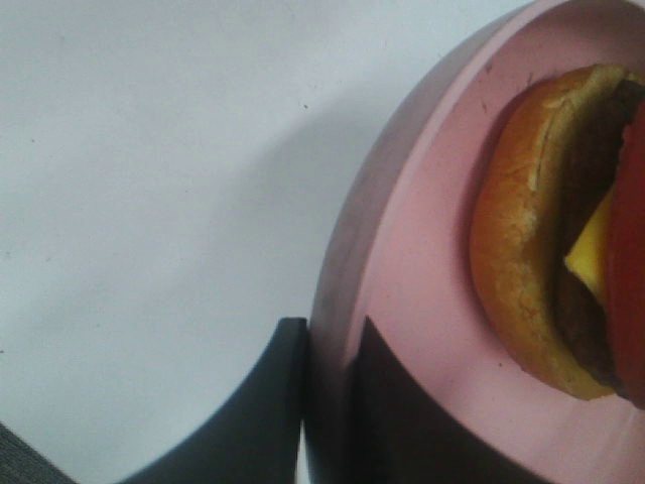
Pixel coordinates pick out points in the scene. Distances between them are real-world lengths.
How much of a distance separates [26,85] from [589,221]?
0.684 ft

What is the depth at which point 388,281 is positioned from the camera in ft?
0.429

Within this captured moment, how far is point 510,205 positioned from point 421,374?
53mm

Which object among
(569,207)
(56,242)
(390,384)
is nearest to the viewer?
(390,384)

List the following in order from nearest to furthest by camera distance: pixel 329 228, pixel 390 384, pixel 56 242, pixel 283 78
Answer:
pixel 390 384 < pixel 56 242 < pixel 283 78 < pixel 329 228

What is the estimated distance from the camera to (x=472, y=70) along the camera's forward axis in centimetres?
10.1

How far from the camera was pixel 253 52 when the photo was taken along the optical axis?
0.265 metres

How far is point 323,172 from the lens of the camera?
309mm

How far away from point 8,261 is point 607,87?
0.742ft

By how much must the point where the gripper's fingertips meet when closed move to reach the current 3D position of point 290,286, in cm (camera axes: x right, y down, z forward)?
(-2.0, 0.8, 18.7)

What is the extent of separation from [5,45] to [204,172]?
3.85 inches

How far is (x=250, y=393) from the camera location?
3.23 inches

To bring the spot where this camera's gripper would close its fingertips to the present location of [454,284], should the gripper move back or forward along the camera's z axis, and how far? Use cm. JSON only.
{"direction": "forward", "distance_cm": 2.6}

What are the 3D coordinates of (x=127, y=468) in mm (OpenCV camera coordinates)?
(-100, 126, 260)

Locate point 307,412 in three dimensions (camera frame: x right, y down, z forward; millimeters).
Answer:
(-3, 37, 98)

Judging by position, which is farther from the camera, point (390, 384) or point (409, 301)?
point (409, 301)

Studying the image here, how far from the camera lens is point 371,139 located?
33.0cm

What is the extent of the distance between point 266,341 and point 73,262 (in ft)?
0.397

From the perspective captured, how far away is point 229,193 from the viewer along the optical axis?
0.270 meters

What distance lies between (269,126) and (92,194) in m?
0.099

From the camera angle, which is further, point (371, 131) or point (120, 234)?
point (371, 131)

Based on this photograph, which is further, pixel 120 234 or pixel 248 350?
pixel 248 350

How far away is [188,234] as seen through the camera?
0.259m

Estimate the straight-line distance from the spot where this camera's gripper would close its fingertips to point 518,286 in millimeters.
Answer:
55

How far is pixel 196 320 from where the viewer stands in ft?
0.884

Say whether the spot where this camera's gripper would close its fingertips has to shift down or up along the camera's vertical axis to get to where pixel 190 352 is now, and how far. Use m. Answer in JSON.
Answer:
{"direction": "down", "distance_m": 0.038}

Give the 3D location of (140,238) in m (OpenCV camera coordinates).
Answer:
(-0.088, 0.008, 0.244)
